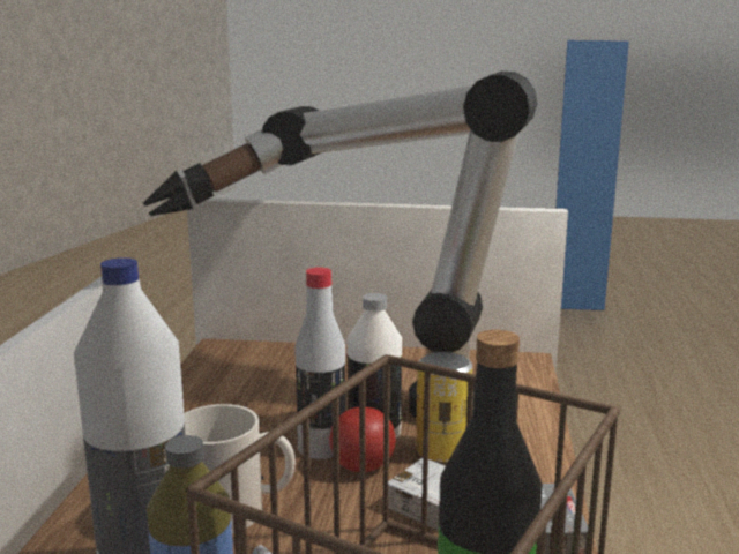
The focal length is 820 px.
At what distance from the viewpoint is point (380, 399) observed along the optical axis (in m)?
1.018

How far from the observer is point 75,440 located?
49.50 inches

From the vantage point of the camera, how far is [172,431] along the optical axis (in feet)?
2.413

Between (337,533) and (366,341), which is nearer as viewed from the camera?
(337,533)

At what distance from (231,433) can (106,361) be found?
0.826ft

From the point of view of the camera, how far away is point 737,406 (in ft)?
8.507

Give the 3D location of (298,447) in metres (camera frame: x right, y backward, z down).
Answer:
(-0.088, -1.021, 0.212)

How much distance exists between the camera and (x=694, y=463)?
2259 millimetres

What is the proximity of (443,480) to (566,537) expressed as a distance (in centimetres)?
27.5

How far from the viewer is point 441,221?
1.274 meters

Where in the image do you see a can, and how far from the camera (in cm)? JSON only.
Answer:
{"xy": [442, 406], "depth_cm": 96.1}

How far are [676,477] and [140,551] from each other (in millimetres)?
1807

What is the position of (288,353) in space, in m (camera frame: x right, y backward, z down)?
(-0.130, -1.319, 0.123)

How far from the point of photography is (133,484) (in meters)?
0.724

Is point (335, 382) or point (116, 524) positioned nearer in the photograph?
point (116, 524)

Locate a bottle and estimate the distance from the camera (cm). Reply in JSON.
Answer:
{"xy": [490, 462], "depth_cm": 57.1}

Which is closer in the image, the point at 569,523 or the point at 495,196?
the point at 569,523

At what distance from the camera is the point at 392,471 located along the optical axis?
38.27 inches

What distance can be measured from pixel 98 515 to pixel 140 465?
70 millimetres
